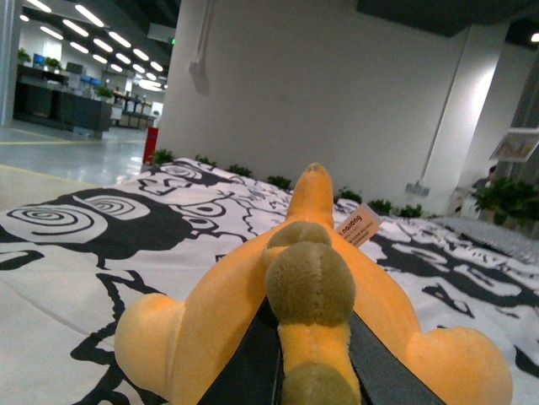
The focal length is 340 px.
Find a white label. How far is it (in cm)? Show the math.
Pixel: (358, 228)
Edges: (350, 216), (370, 236)
Apparent span = sqrt((370 - 350)^2 + (236 - 216)^2) = 28 px
Actual span ≈ 1.8 cm
Depth = focal length * actual span / apparent span = 340 * 1.8 / 28 = 21.9 cm
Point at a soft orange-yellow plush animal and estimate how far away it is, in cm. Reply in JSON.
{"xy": [174, 345], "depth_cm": 13.7}
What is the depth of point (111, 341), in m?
0.240
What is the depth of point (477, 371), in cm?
13.3
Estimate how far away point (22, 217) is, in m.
0.435
